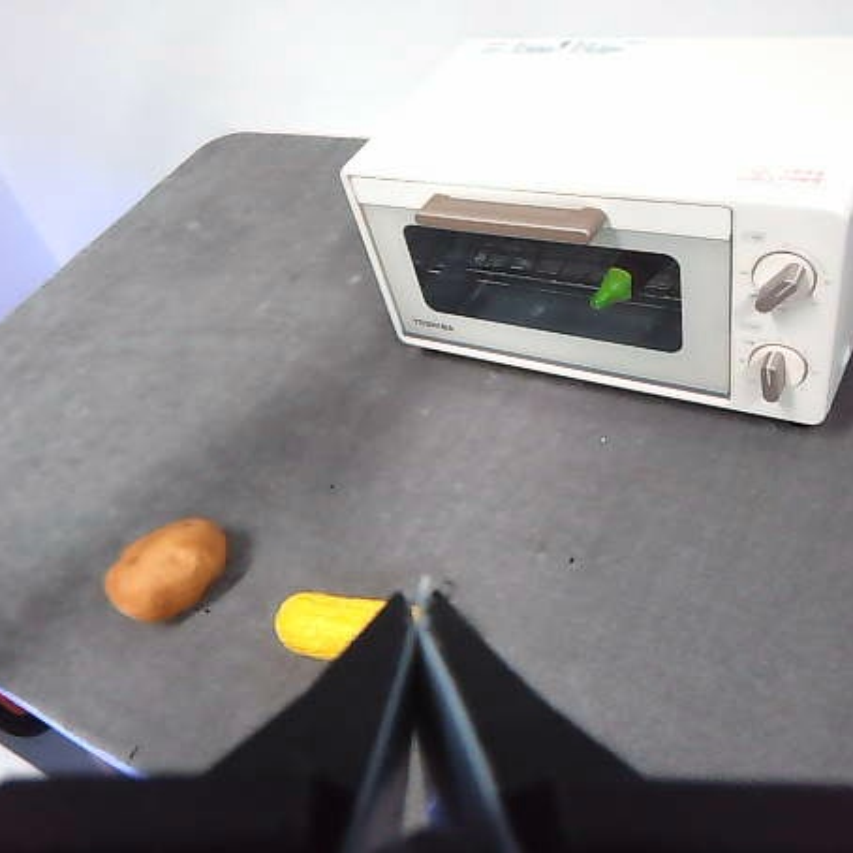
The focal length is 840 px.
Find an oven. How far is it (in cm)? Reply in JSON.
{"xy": [632, 205], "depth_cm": 53.7}
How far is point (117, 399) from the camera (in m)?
0.857
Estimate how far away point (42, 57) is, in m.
1.300
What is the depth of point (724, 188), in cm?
50.8
